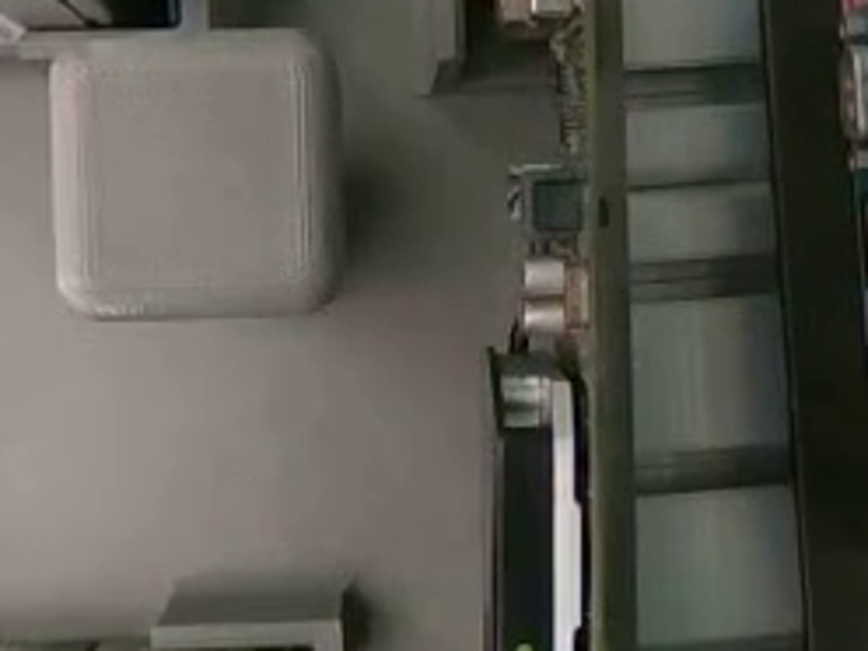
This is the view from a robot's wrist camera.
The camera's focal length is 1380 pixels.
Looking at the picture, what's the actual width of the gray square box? about 29 mm
